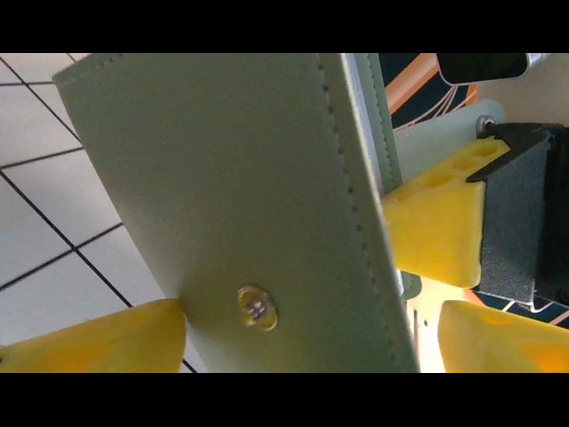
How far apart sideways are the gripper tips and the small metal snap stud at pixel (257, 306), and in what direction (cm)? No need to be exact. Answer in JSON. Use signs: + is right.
{"right_cm": -1}
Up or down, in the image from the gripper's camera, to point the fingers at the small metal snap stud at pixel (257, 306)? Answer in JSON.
{"answer": "up"}
